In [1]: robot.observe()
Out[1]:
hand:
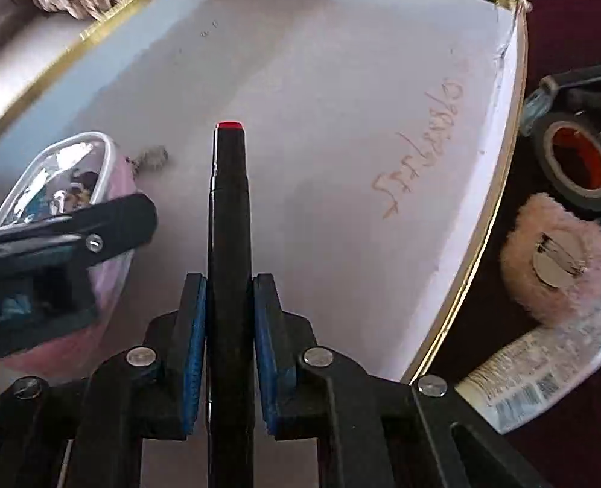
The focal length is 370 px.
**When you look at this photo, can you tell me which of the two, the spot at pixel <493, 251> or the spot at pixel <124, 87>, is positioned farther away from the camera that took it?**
The spot at pixel <124, 87>.

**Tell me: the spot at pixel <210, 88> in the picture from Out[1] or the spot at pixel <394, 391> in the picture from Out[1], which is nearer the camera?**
The spot at pixel <394, 391> in the picture from Out[1].

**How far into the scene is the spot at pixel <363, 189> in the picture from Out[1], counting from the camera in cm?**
16.1 centimetres.

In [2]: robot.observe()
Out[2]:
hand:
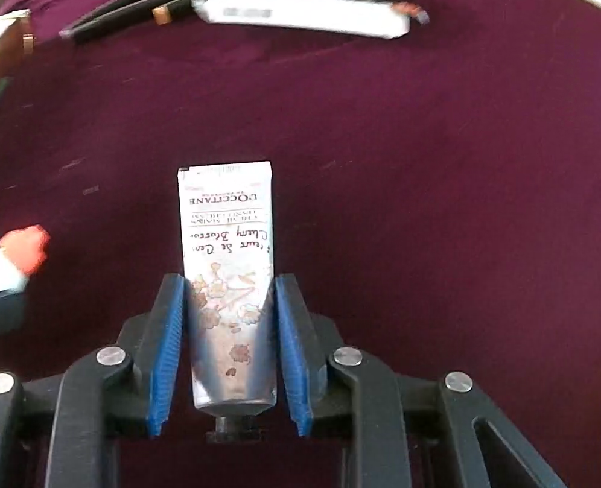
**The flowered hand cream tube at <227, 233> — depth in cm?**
12.1 centimetres.

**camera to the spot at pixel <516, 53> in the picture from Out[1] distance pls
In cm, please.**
15.9 centimetres.

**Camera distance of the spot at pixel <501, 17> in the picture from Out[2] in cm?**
20.3 centimetres.

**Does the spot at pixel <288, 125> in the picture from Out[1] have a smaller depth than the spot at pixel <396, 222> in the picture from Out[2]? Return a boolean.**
False

